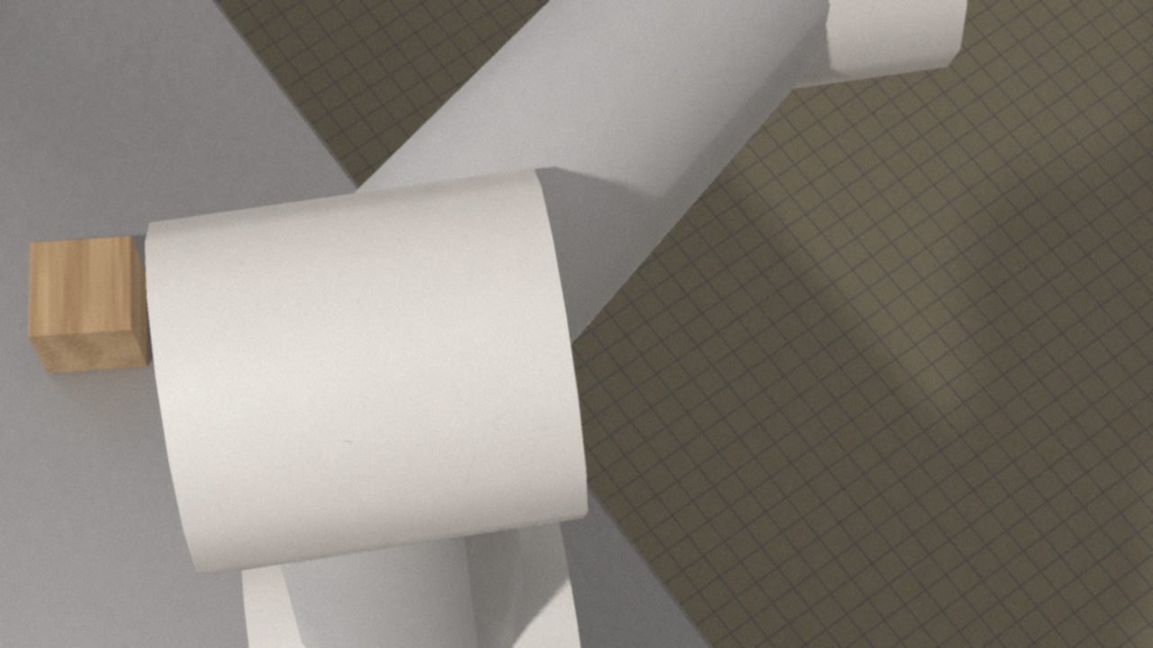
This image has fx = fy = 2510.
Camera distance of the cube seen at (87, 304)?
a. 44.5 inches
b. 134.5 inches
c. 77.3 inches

a

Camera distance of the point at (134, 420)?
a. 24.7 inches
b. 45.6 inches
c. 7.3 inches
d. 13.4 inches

b

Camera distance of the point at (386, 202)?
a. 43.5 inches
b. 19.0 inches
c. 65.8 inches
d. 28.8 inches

d

